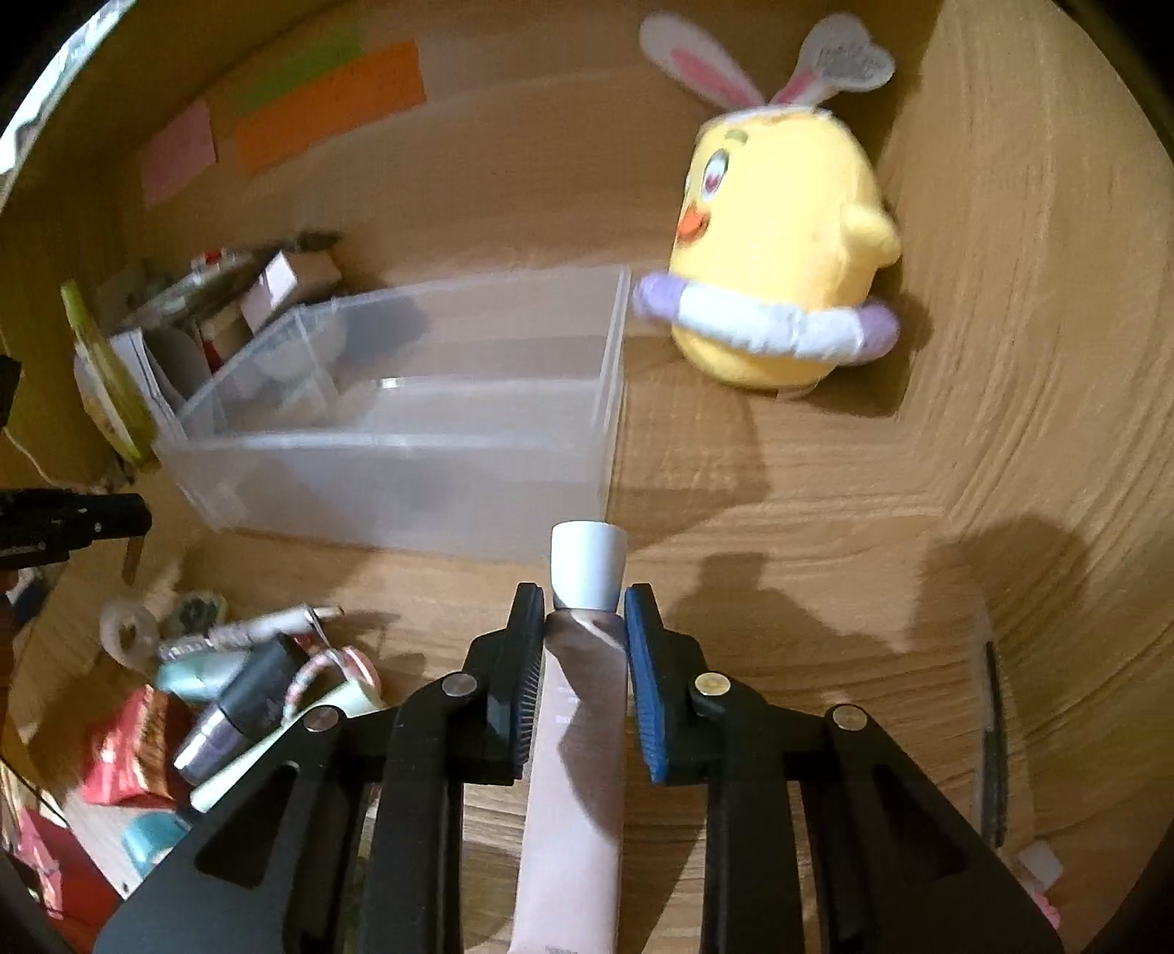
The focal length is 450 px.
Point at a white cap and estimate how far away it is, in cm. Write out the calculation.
Position in the image: (588, 551)
Opposite edges: (584, 608), (590, 521)
Size in the image = sqrt((590 - 584)**2 + (608 - 521)**2) = 87 px
Physical size ~ 2.4 cm
Distance from the camera = focal length * physical size / size in the image = 450 * 2.4 / 87 = 12.4 cm
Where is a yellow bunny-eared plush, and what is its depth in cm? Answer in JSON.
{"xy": [792, 227], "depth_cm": 17.2}
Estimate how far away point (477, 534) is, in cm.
18.5
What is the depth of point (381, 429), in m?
0.281
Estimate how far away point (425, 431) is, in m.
0.273
